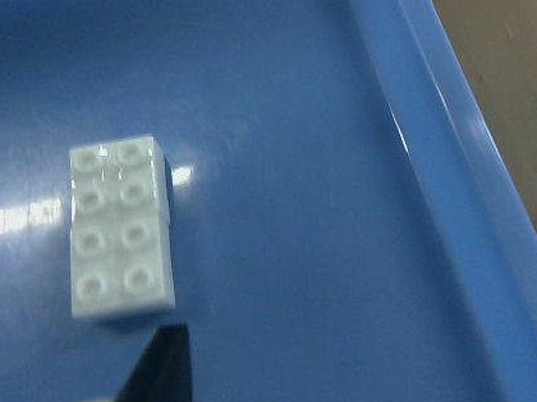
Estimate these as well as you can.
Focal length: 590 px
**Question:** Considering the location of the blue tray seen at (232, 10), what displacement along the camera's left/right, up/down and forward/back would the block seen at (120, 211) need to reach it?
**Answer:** Right by 31 mm, up by 85 mm, forward by 62 mm

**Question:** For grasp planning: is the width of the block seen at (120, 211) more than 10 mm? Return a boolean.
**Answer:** True

